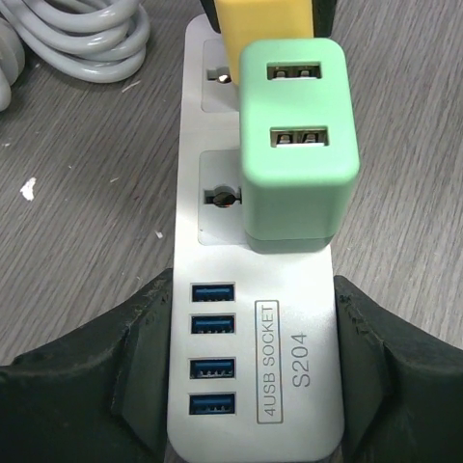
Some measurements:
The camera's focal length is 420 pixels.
The white power strip sits 2.1 inches from the gripper's fingertips.
The yellow plug sits 3.3 inches from the gripper's fingertips.
